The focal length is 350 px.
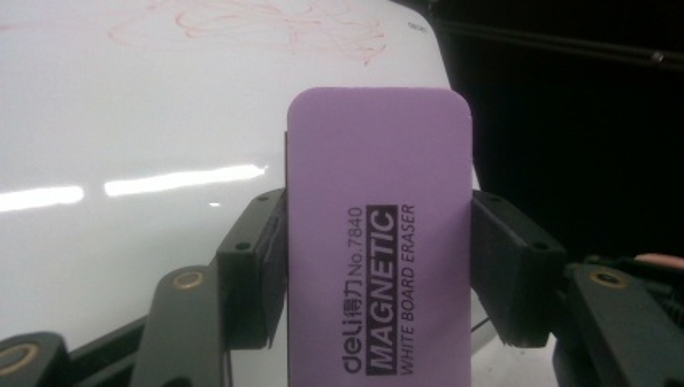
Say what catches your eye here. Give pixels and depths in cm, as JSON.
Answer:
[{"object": "eraser", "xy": [379, 242], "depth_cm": 8.5}]

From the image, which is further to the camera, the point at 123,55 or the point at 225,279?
the point at 123,55

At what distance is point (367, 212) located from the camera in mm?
86

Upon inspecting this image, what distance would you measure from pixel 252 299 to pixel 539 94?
1.51m

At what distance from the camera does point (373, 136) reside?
0.294 feet

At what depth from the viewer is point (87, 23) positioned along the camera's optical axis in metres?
0.15

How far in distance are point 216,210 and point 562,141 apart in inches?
56.64

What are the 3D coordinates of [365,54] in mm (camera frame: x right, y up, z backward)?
(18, 110, -274)

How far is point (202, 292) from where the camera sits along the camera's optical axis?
0.06m

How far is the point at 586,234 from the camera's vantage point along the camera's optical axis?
129.7cm

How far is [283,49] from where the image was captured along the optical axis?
222mm

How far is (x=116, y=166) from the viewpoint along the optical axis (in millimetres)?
146

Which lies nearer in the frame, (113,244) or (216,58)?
(113,244)

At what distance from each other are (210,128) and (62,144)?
6.1 cm

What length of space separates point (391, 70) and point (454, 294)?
241 millimetres

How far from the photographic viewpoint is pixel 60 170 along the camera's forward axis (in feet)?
0.44

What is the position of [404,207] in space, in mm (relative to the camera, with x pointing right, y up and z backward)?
(15, -3, -86)

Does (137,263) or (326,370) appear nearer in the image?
(326,370)
